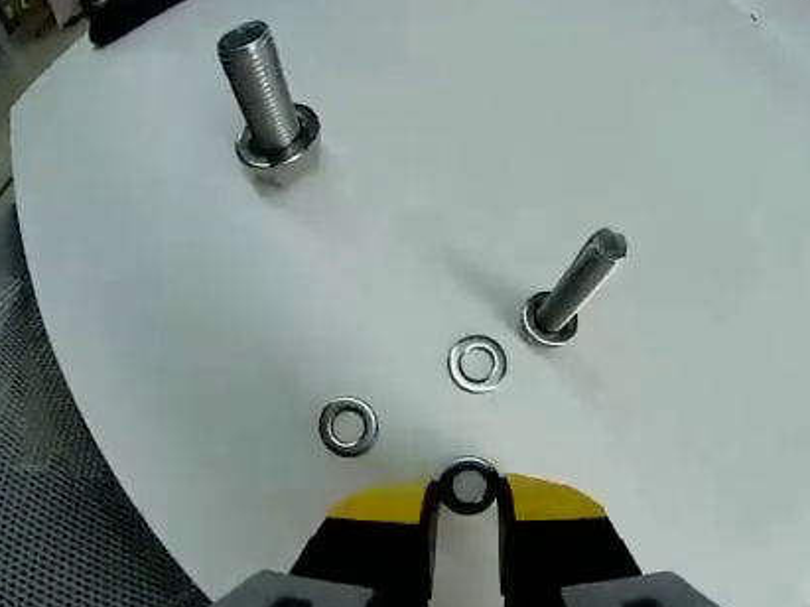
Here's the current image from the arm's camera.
Prompt: Give me the depth of the small metal washer near 473,343.
Response: Looks like 14.0 cm.

Prompt: The small metal washer near 473,343 width?
Response: Looks like 2.0 cm.

